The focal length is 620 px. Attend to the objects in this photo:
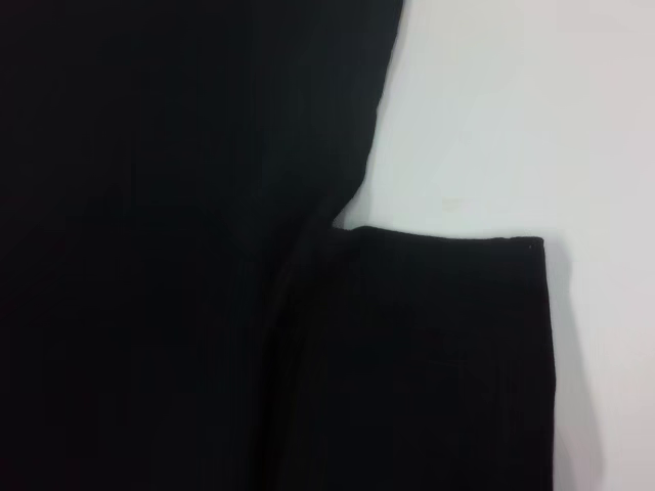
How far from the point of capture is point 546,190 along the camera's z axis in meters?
0.23

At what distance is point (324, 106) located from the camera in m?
0.26

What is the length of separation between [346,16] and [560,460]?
195mm

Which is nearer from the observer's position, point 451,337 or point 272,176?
point 451,337

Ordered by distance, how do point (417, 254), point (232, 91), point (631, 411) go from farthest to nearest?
point (232, 91) > point (417, 254) > point (631, 411)

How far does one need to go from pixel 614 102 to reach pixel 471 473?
0.14 m

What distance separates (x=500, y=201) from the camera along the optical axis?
22.7 cm

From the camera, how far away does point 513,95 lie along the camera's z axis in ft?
0.79

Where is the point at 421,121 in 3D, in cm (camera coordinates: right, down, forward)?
(3.5, -5.0, 24.7)

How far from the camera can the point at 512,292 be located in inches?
8.48

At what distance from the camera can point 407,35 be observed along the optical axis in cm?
26.2

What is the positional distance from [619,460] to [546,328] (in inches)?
1.77

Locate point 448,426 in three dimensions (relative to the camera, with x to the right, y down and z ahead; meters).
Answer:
(0.038, 0.059, 0.206)

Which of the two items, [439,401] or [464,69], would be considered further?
[464,69]

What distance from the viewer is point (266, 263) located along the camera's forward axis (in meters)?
0.24

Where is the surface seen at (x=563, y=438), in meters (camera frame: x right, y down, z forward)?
(0.072, 0.060, 0.197)

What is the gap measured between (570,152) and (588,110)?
18 mm

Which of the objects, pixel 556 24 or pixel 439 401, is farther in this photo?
pixel 556 24

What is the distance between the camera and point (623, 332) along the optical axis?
0.20 m

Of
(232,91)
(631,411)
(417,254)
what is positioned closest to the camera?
(631,411)

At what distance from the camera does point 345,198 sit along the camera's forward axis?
0.24 meters

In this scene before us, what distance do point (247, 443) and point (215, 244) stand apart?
78 millimetres

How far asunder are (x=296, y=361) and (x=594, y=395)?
3.96 inches
